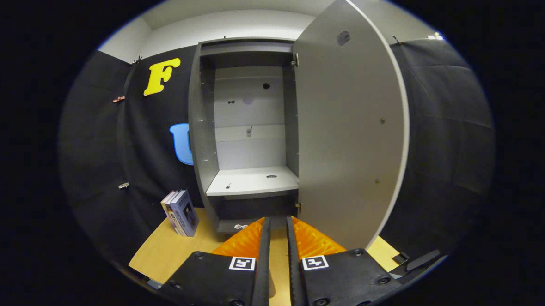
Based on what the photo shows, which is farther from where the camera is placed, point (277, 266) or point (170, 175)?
point (170, 175)

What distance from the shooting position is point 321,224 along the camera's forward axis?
341 mm

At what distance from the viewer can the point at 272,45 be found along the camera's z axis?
1.375 ft

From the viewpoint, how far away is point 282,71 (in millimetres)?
666

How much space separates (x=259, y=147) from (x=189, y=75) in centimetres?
68.1

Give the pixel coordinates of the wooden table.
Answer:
(163, 255)

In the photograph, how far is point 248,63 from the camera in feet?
1.88

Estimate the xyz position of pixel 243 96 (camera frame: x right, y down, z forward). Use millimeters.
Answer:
(-142, -313, 674)

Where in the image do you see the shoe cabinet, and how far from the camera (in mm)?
(201, 135), 482 mm

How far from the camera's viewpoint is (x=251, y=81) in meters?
0.66

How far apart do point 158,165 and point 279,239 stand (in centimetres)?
84.8

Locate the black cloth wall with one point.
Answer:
(100,149)

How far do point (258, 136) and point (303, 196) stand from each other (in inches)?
15.97

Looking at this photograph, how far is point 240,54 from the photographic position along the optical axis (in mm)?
437

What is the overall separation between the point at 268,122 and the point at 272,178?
1.045ft

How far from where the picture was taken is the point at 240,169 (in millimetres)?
705

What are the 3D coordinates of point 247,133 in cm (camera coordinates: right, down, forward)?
(-12.0, -10.6, 71.3)

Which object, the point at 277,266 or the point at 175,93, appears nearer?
the point at 277,266

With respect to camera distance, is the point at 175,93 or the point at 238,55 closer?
the point at 238,55

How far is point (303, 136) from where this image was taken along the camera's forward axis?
0.42m
